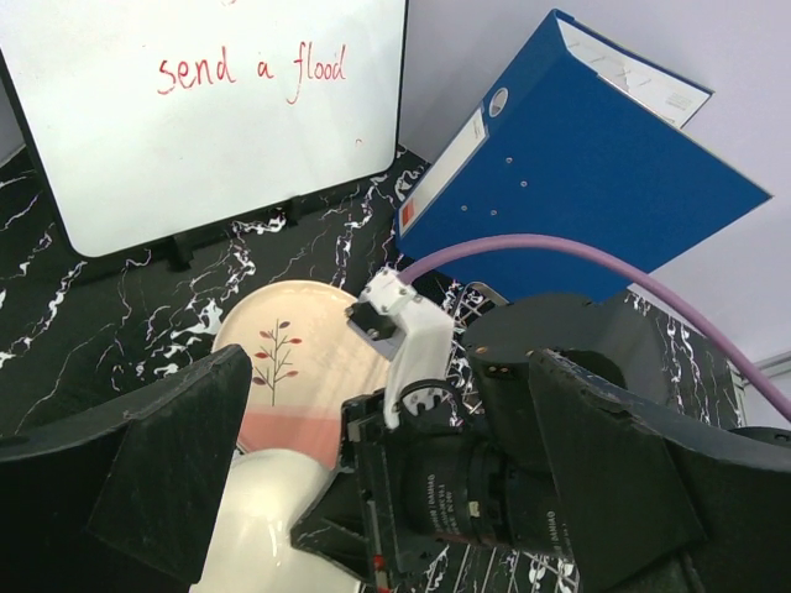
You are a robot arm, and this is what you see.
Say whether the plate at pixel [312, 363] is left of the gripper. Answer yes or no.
yes
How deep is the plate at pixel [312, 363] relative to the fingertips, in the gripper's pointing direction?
roughly 18.7 cm
